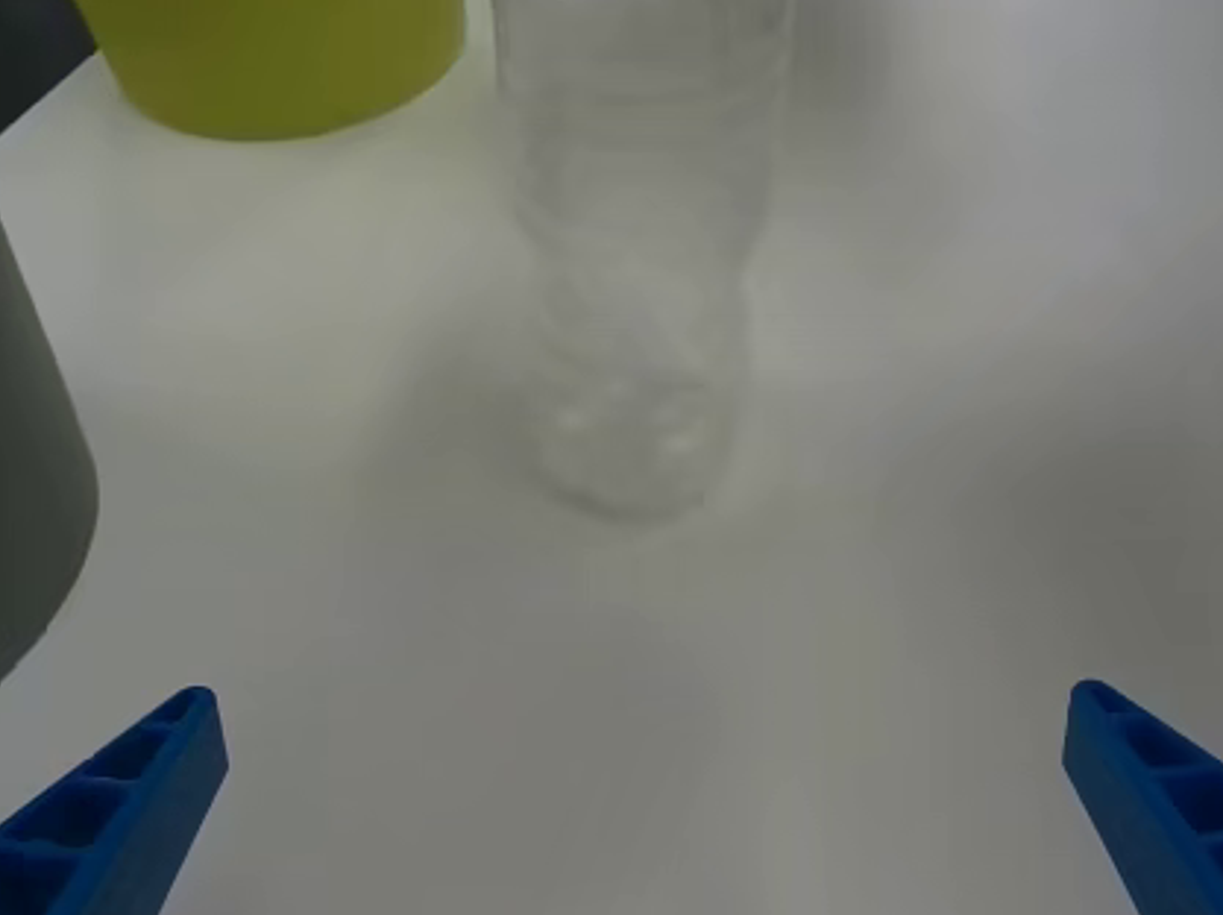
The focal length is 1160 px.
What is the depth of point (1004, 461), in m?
0.354
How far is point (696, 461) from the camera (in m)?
0.355
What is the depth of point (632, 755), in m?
0.290
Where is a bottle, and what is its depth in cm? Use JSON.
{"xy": [640, 21], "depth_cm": 22.6}
